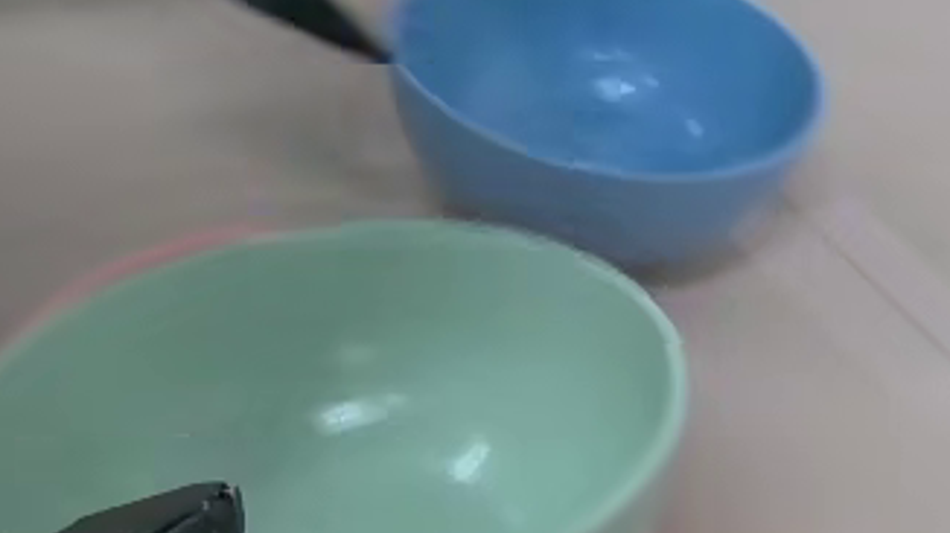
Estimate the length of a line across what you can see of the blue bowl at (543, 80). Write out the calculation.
Real size ≈ 12.3 cm
Edge pixels: (392, 30), (790, 162)
Apparent size = √((790 − 392)² + (162 − 30)²) = 419 px
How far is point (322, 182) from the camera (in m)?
0.365
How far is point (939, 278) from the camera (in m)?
0.380
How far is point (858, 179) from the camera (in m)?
0.414
